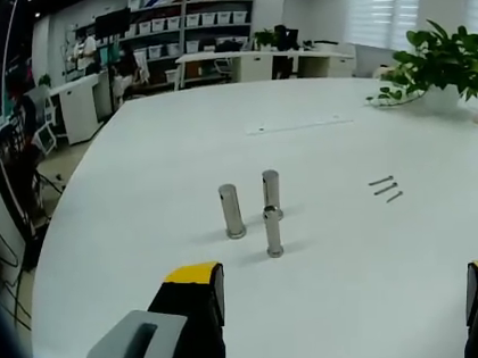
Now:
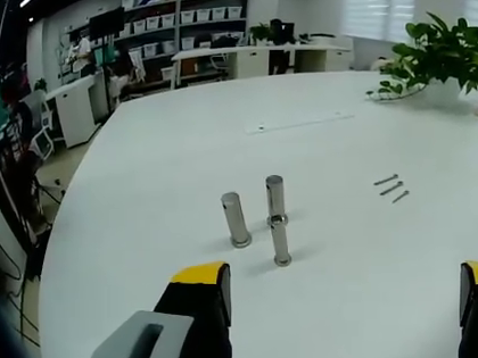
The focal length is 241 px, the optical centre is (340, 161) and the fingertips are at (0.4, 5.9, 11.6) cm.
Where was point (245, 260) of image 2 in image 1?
[239, 251]
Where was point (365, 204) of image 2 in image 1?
[361, 203]
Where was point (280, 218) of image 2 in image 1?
[273, 208]
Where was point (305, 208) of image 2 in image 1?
[301, 204]
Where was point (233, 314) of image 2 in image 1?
[227, 313]
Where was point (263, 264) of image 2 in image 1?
[256, 254]
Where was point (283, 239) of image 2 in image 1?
[276, 231]
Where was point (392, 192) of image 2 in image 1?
[386, 192]
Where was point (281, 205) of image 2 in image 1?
[276, 198]
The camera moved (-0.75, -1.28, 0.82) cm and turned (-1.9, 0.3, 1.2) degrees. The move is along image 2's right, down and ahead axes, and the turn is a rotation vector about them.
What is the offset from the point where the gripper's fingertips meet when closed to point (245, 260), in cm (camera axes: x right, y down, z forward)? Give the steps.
In image 1: (239, 251)
Lens distortion: too large to triangulate
Depth by eye ~ 23.0 cm
Right of the camera ~ -10.3 cm
Down from the camera ~ 10.8 cm
Offset = (right, down, depth) - fingertips = (-10.3, 10.8, 23.0) - (0.4, 5.9, 11.6) = (-10.7, 4.9, 11.4) cm
If I closed now, would that point be between the fingertips? no
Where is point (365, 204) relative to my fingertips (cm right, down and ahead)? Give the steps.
In image 1: (361, 203)
Lens distortion: too large to triangulate
Depth by eye ~ 33.4 cm
Right of the camera = (x - centre x) * depth / focal length = (365 - 340) * 33.4 / 241 = 3.5 cm
Down from the camera = (y - centre y) * depth / focal length = (204 - 161) * 33.4 / 241 = 6.0 cm
Offset = (right, down, depth) - fingertips = (3.5, 6.0, 33.4) - (0.4, 5.9, 11.6) = (3.1, 0.1, 21.8) cm
If I closed now, would that point be between the fingertips? no
